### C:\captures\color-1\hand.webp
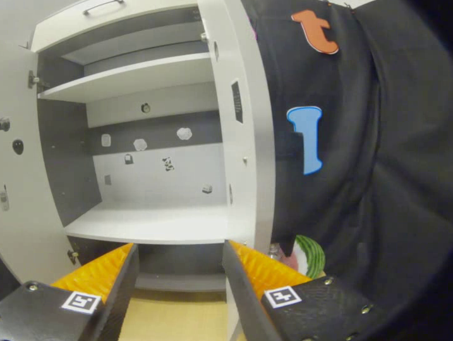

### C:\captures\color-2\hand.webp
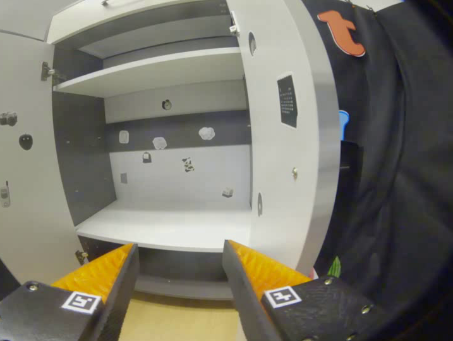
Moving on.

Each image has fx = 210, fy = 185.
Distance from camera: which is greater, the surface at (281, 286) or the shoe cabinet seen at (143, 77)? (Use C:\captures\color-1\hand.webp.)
Farther: the shoe cabinet seen at (143, 77)
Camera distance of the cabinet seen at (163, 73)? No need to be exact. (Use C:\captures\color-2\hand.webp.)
38 centimeters or so.
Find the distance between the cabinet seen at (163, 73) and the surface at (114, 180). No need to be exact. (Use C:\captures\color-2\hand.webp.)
Looks like 43 centimeters.
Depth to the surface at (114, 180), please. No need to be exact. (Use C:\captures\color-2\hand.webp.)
Roughly 60 centimeters.
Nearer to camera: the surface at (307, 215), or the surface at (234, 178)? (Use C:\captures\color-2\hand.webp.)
The surface at (307, 215), it seems.
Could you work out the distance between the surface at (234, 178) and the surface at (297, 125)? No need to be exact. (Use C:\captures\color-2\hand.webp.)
It's about 50 centimeters.
